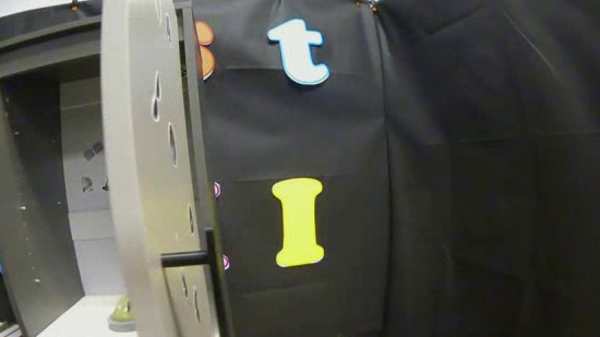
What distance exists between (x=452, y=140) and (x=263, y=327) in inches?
31.77

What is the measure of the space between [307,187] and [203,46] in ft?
1.840

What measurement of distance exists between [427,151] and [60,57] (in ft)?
3.087

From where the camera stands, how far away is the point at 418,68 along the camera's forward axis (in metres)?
0.992

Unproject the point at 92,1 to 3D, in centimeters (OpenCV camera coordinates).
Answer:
(-60.0, -60.7, 84.4)

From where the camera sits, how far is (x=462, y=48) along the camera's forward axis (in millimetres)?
783

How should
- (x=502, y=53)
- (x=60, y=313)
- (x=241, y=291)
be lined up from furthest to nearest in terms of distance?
(x=241, y=291) > (x=502, y=53) > (x=60, y=313)

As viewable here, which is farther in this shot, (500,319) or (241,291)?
(241,291)

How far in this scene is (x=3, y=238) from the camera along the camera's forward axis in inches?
17.00

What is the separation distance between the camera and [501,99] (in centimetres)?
69.3

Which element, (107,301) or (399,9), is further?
(399,9)

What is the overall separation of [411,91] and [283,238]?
25.24 inches

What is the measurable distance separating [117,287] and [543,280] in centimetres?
96.7

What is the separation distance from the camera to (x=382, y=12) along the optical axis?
1.120m

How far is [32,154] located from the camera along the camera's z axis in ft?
1.871

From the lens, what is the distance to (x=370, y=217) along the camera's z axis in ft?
3.526

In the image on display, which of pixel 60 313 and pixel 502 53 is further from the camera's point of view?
pixel 502 53

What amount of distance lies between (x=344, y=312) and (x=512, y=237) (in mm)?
597

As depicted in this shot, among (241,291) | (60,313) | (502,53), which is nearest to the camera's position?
(60,313)

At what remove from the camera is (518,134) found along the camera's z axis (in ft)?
2.148

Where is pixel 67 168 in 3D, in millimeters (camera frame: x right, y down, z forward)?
(-548, -11, 722)

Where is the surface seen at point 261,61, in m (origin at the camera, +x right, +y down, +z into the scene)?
(-0.106, -0.364, 1.011)

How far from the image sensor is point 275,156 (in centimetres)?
100.0
